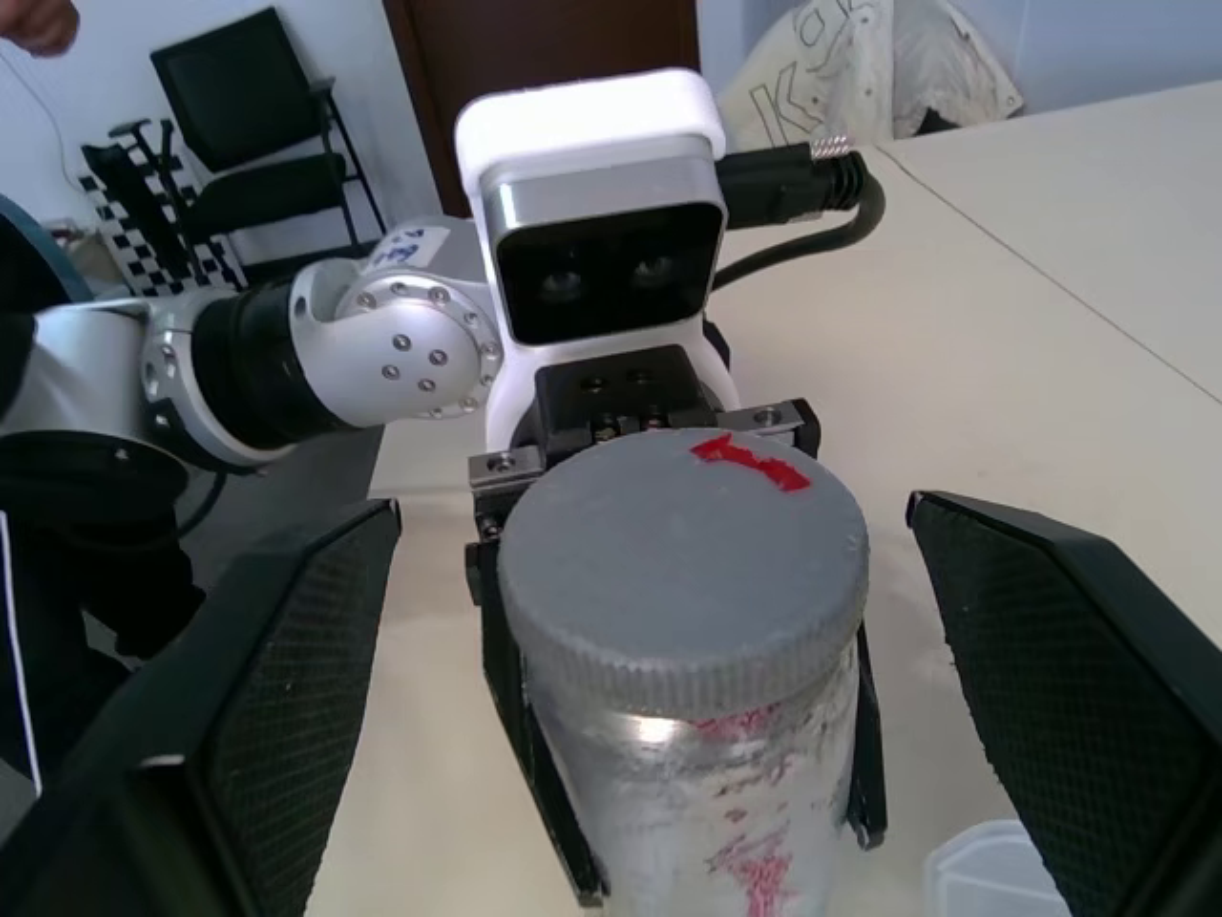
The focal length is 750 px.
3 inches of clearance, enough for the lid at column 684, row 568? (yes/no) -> yes
